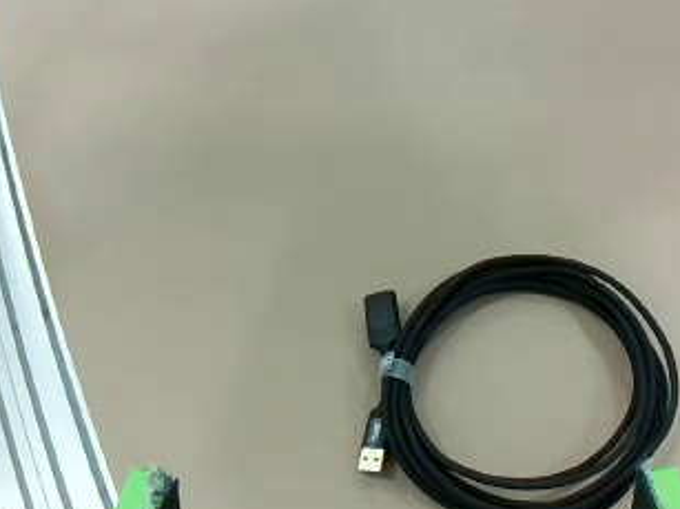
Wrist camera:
[request] Let me check the distance from the spot at pixel (32, 352) to the spot at pixel (156, 242).
(1) 14cm (2) 22cm
[reply] (2)
[request] Work out which of the spot at pixel (156, 242) and the spot at pixel (32, 352) is closer to the camera.
(1) the spot at pixel (32, 352) (2) the spot at pixel (156, 242)
[reply] (2)
[request] Can you estimate how far the spot at pixel (45, 432) is from the spot at pixel (362, 445)?
(1) 31cm (2) 119cm (3) 233cm (4) 61cm
[reply] (1)
[request] Is the spot at pixel (38, 127) at less than 27cm from the camera?
(1) No (2) Yes
[reply] (1)
[request] i need the depth for the spot at pixel (193, 465)
(1) 23cm (2) 41cm
[reply] (2)
[request] What's the distance to the spot at pixel (45, 432) from the camera position?
(1) 13cm (2) 27cm (3) 59cm
[reply] (3)
[request] Which one is less deep in the scene, the spot at pixel (224, 52) or the spot at pixel (362, 445)?
(1) the spot at pixel (362, 445) (2) the spot at pixel (224, 52)
[reply] (1)
